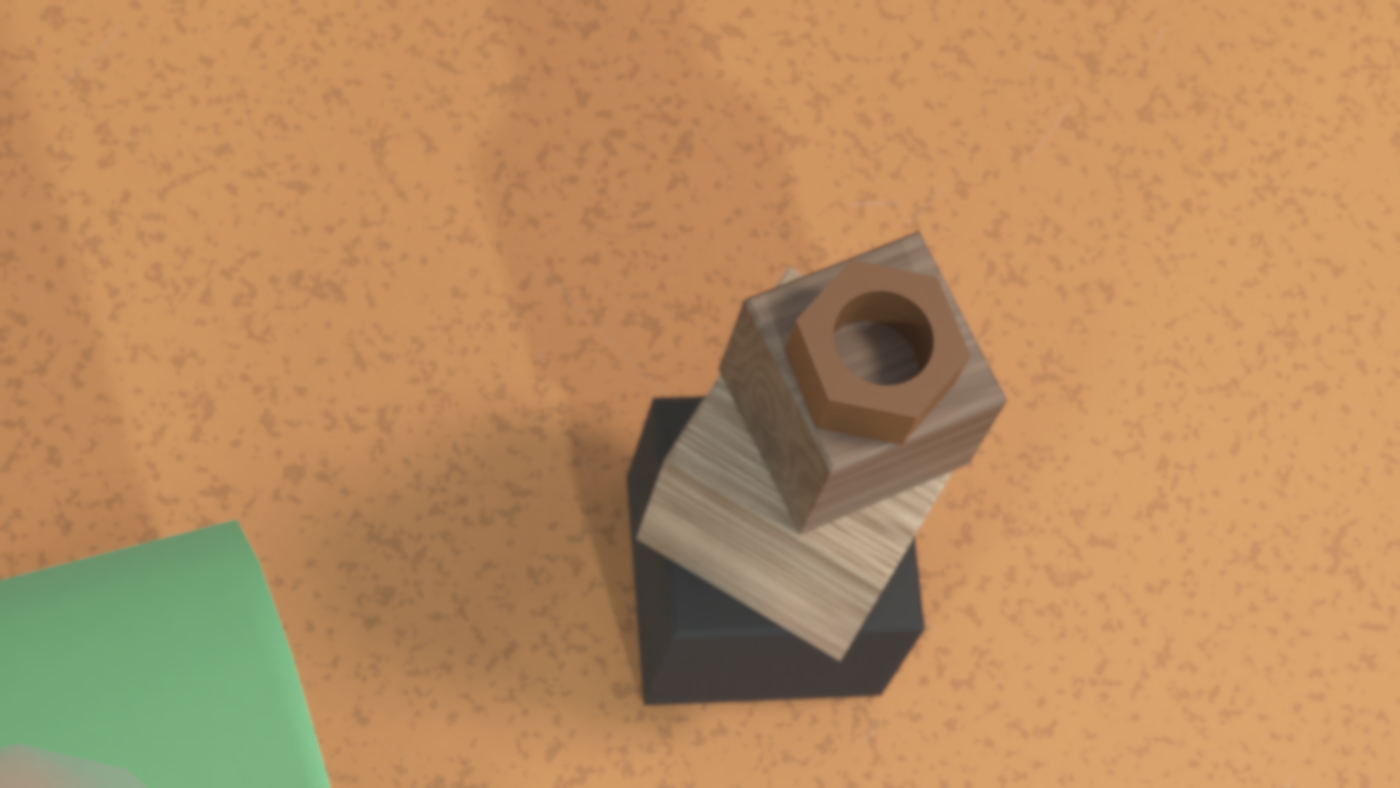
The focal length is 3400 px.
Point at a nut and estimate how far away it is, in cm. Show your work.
Location: (894, 309)
Edge pixels: (814, 422), (938, 280)
Size in the image = √((938 − 814)² + (422 − 280)²) = 189 px
Actual size ≈ 3.2 cm
Distance from the camera = focal length × actual size / size in the image = 3400 × 3.2 / 189 = 57.6 cm
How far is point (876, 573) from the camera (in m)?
0.60
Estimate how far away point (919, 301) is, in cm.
56.5
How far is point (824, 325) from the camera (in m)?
0.56
